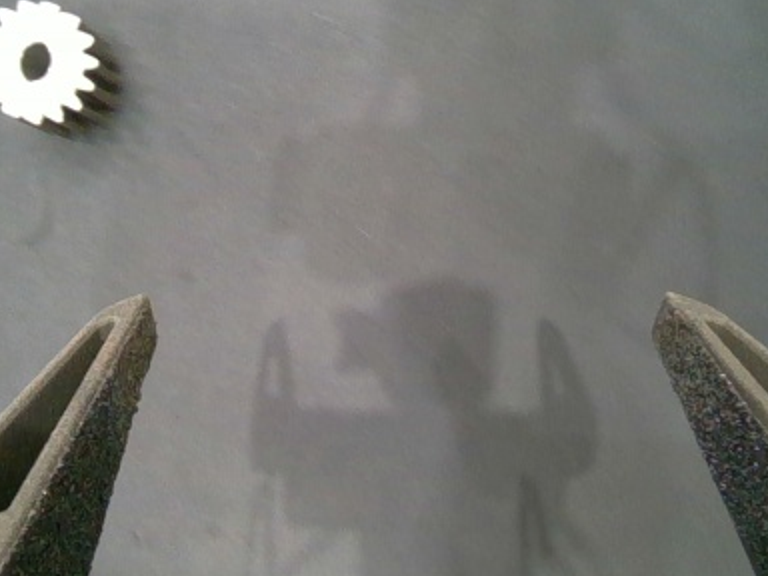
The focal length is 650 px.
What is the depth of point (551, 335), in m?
0.24
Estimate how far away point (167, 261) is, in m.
0.26
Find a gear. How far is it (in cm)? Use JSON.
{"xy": [49, 71], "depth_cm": 24.0}
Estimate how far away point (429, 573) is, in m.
0.26
